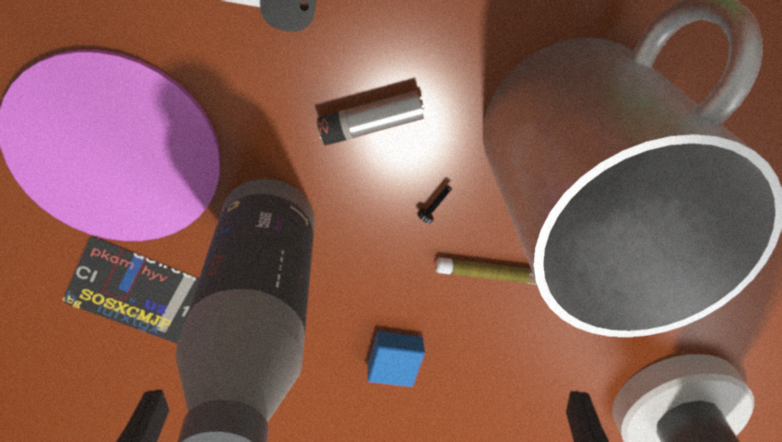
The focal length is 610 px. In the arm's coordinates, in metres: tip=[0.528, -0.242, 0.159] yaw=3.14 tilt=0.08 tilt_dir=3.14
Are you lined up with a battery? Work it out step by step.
Battery: at (371, 118)
Spot straight below the gripper: (357, 91)
Error right in the image ≈ 0.005 m
Error up in the image ≈ -0.008 m
Image right, in the arm's axes = (cos(yaw), sin(yaw)) = (cos(3.14), sin(3.14)) = (-1.000, 0.002)
Image up, in the arm's axes = (-sin(yaw), cos(yaw)) = (-0.002, -1.000)
Move = error right × image right + error up × image up = 0.005 × (-1.000, 0.002) + (-0.008) × (-0.002, -1.000) = (-0.005, 0.008) m
Goal = tip + move = (0.528, -0.242) + (-0.005, 0.008) = (0.523, -0.234) m
Distance to move = √((-0.005)² + 0.008²) = 0.009 m
Lined up (within 0.02 m)? 0.009 < 0.02, so yes
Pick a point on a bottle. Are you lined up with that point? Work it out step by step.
Bottle: at (247, 315)
Spot straight below the gripper: (357, 91)
Error right in the image ≈ -0.045 m
Error up in the image ≈ -0.046 m
Image right, in the arm's axes = (cos(yaw), sin(yaw)) = (cos(3.14), sin(3.14)) = (-1.000, 0.002)
Image up, in the arm's axes = (-sin(yaw), cos(yaw)) = (-0.002, -1.000)
Move = error right × image right + error up × image up = -0.045 × (-1.000, 0.002) + (-0.046) × (-0.002, -1.000) = (0.045, 0.046) m
Goal = tip + move = (0.528, -0.242) + (0.045, 0.046) = (0.573, -0.196) m
Distance to move = √(0.045² + 0.046²) = 0.064 m
Lined up (within 0.02 m)? 0.064 ≥ 0.02, so no
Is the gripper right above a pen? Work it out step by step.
Pen: at (485, 271)
Spot straight below the gripper: (357, 91)
Error right in the image ≈ 0.067 m
Error up in the image ≈ -0.107 m
Image right, in the arm's axes = (cos(yaw), sin(yaw)) = (cos(3.14), sin(3.14)) = (-1.000, 0.002)
Image up, in the arm's axes = (-sin(yaw), cos(yaw)) = (-0.002, -1.000)
Move = error right × image right + error up × image up = 0.067 × (-1.000, 0.002) + (-0.107) × (-0.002, -1.000) = (-0.067, 0.107) m
Goal = tip + move = (0.528, -0.242) + (-0.067, 0.107) = (0.461, -0.135) m
Distance to move = √((-0.067)² + 0.107²) = 0.126 m
Lined up (within 0.02 m)? 0.126 ≥ 0.02, so no
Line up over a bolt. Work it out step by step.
Bolt: at (433, 205)
Spot straight below the gripper: (357, 91)
Error right in the image ≈ 0.037 m
Error up in the image ≈ -0.063 m
Image right, in the arm's axes = (cos(yaw), sin(yaw)) = (cos(3.14), sin(3.14)) = (-1.000, 0.002)
Image up, in the arm's axes = (-sin(yaw), cos(yaw)) = (-0.002, -1.000)
Move = error right × image right + error up × image up = 0.037 × (-1.000, 0.002) + (-0.063) × (-0.002, -1.000) = (-0.037, 0.063) m
Goal = tip + move = (0.528, -0.242) + (-0.037, 0.063) = (0.491, -0.179) m
Distance to move = √((-0.037)² + 0.063²) = 0.073 m
Lined up before the move (within 0.02 m)? 0.073 ≥ 0.02, so no
